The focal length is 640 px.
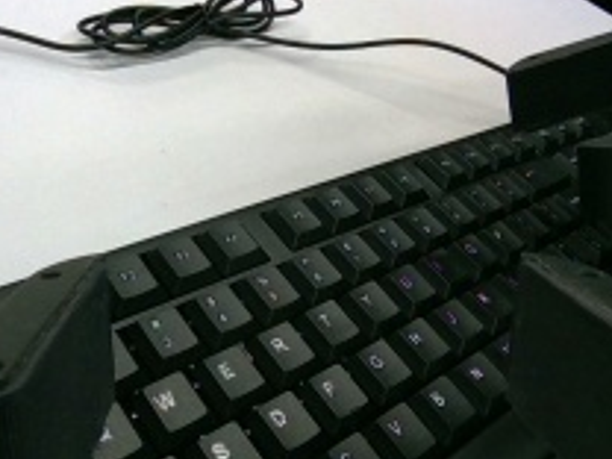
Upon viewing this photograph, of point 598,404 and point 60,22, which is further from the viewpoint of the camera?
point 60,22

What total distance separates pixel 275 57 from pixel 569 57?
176mm

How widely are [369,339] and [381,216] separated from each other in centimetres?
6.1

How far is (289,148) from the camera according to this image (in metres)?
0.294

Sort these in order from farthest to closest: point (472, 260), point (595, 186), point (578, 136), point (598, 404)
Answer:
point (578, 136) → point (472, 260) → point (595, 186) → point (598, 404)

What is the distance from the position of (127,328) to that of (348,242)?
0.274 feet

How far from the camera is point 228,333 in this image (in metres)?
0.180

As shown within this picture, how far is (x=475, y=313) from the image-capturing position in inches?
8.72

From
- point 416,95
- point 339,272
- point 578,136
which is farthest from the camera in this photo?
point 416,95

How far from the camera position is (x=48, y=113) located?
10.26 inches

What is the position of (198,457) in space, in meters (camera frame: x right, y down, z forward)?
(-0.026, 0.056, 0.153)

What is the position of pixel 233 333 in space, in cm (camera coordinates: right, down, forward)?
(-2.1, 3.0, 18.2)

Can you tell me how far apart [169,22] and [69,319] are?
272mm

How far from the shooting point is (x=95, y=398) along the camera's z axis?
9.3 centimetres

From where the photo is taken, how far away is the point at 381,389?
18.3 cm

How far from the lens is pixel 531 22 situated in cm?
50.8

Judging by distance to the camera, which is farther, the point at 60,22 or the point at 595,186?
the point at 60,22

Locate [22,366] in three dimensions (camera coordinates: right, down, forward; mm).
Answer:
(-32, 15, 69)

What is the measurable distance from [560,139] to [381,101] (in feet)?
0.303

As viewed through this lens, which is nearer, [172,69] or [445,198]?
[445,198]

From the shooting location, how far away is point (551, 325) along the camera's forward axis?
0.088 metres

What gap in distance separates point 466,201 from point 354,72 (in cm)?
13.4

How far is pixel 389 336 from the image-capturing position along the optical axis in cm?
20.0
